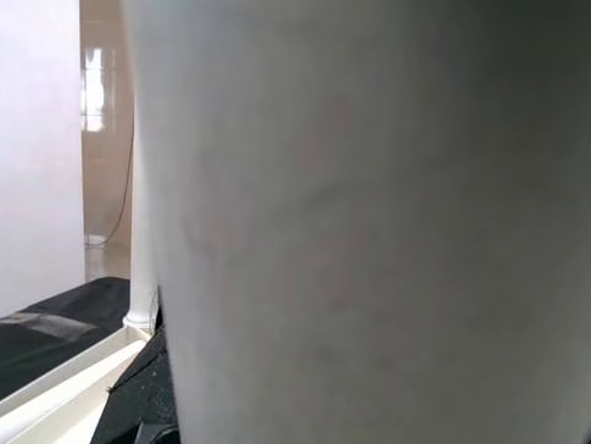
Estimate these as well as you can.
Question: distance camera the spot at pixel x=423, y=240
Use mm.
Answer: Approximately 46mm.

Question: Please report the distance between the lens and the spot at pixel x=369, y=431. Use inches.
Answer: The depth is 2.1in.

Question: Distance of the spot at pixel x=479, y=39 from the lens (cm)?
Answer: About 4.1cm.

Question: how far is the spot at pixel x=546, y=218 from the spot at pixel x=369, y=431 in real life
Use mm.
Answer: Best guess: 28mm.

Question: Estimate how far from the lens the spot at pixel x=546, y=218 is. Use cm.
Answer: Somewhere near 4.6cm.

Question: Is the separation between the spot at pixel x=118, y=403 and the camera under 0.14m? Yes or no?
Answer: Yes

